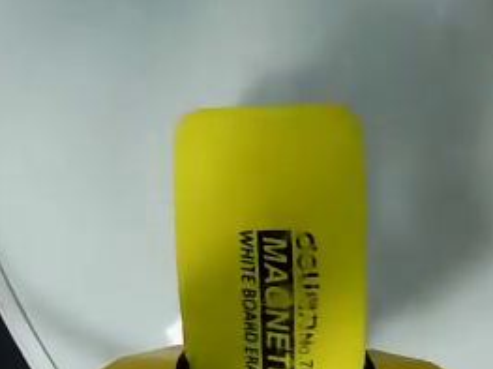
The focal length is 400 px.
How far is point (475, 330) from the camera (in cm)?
14.3
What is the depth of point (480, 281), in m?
0.143
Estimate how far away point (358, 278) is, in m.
0.087
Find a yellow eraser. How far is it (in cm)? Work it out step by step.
Location: (268, 178)
Edges: (180, 295), (364, 295)
Apparent size = 364 − 180 = 184 px
Actual size ≈ 4.3 cm
Depth = focal length × actual size ÷ apparent size = 400 × 4.3 ÷ 184 = 9.3 cm
